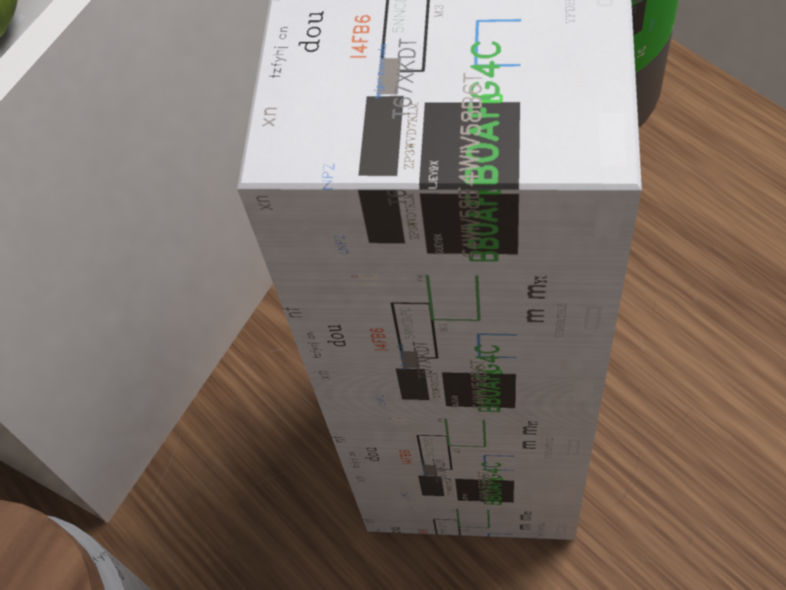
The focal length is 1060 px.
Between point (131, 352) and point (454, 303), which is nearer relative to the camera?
point (454, 303)

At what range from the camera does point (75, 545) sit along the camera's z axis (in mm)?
247

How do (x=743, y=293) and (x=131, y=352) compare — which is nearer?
(x=131, y=352)

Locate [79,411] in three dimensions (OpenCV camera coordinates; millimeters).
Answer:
(-96, 36, 325)

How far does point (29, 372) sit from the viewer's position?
29.4 cm

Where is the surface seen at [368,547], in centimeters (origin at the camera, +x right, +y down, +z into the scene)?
(-0.8, 8.5, 35.7)

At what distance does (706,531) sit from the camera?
34.9cm

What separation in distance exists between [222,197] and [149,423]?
8.4 cm

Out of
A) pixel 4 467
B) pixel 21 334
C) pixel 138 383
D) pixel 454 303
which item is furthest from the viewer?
pixel 4 467

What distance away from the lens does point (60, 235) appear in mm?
282

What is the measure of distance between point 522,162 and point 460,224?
1.7cm

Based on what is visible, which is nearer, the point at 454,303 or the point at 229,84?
the point at 454,303

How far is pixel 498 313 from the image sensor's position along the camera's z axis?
0.715 feet

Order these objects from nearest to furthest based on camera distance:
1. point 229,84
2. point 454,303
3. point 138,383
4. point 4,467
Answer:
point 454,303, point 229,84, point 138,383, point 4,467

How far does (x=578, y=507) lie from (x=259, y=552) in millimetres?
111

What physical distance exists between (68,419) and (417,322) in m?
0.145

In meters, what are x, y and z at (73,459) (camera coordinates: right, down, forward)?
(-0.101, 0.052, 0.333)

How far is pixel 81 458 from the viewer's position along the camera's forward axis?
0.337 m

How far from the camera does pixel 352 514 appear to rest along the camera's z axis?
0.363 m

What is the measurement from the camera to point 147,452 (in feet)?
1.231

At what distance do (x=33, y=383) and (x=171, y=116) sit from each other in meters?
0.086

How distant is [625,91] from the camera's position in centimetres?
18.7

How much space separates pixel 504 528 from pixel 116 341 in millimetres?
138
